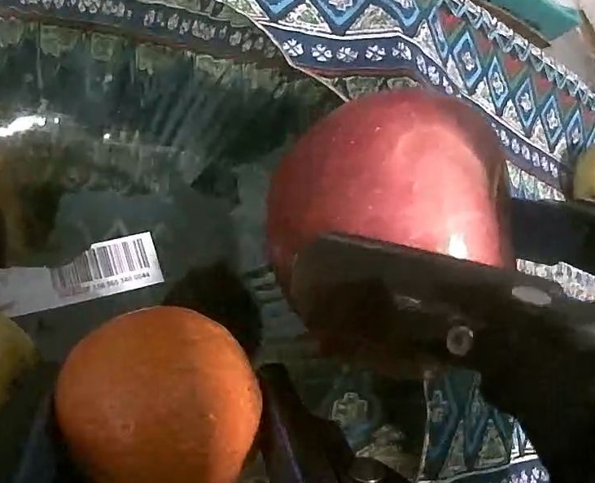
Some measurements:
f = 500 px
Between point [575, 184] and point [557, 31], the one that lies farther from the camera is point [557, 31].
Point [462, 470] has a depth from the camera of twenty centimetres.
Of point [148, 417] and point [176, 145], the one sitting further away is point [176, 145].
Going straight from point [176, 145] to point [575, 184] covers thirty-one centimetres.
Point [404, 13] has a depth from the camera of twenty-five centimetres.
